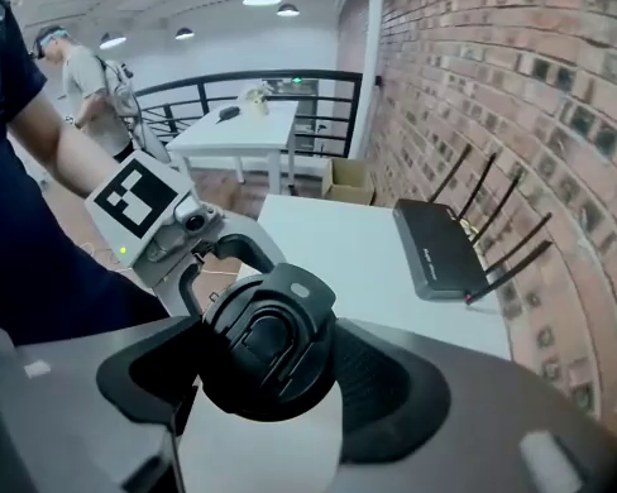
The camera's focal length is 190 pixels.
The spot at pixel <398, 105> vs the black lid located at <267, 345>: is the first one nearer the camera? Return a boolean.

False

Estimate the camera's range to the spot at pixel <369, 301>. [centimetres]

35.1 cm

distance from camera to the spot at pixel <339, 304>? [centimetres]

34.3 cm

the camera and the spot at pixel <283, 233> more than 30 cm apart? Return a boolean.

True

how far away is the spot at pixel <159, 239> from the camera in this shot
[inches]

5.1 in

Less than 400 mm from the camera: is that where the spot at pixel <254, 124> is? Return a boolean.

False

